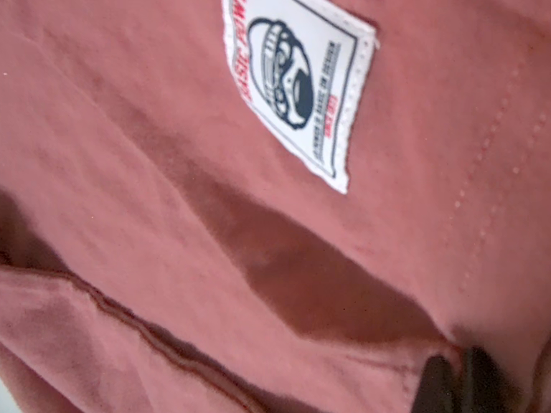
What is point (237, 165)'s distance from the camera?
14.1 centimetres

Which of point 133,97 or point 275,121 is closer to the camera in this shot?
point 275,121

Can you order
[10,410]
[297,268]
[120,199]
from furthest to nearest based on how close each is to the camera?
[10,410]
[120,199]
[297,268]

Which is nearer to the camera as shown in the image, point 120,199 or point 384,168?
point 384,168

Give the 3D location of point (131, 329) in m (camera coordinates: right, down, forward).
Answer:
(-0.050, 0.042, 0.232)

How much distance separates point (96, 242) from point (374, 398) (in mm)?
134

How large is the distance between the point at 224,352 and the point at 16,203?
0.146m

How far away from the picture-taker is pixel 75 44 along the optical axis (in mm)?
173

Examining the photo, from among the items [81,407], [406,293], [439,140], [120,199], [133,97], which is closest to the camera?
[439,140]

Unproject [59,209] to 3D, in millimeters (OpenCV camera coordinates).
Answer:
(-82, -2, 246)

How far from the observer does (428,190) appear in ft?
0.311

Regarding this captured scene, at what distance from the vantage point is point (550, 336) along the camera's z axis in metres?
0.088

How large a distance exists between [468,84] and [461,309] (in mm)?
45

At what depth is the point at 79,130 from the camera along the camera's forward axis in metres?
0.208

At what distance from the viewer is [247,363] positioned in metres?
0.183

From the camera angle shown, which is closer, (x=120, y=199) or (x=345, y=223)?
(x=345, y=223)

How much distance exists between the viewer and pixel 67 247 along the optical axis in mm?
257

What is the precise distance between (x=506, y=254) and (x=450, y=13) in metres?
0.044

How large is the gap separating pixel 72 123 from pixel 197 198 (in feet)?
0.262

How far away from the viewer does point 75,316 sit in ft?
0.891

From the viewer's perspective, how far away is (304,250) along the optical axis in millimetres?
139

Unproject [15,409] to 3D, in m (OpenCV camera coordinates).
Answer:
(-0.170, 0.128, 0.464)

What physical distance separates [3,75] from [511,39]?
22.5 cm
